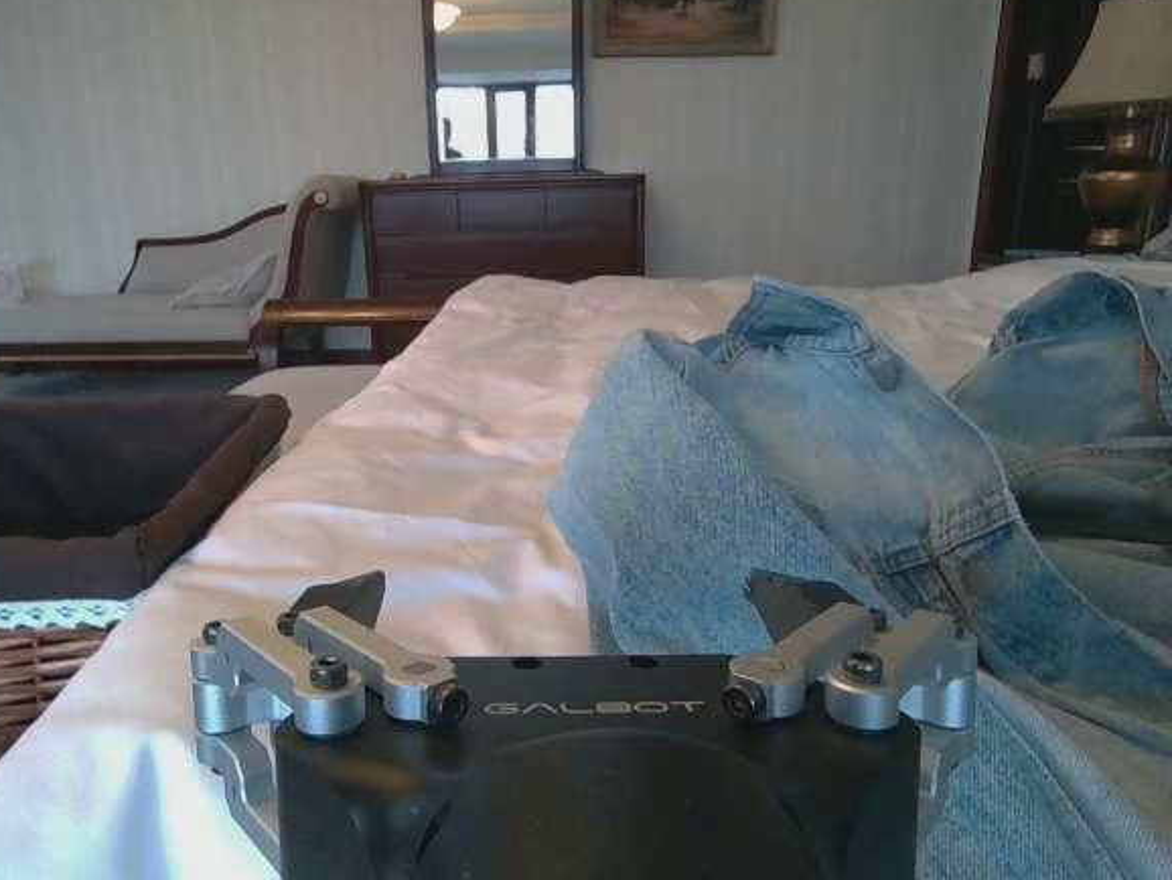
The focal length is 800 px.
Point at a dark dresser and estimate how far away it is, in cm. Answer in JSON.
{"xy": [438, 232], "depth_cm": 325.0}
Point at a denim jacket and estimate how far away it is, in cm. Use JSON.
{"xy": [1071, 443], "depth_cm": 58.5}
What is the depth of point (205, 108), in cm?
358.7
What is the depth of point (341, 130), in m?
3.600
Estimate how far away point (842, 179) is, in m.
3.604
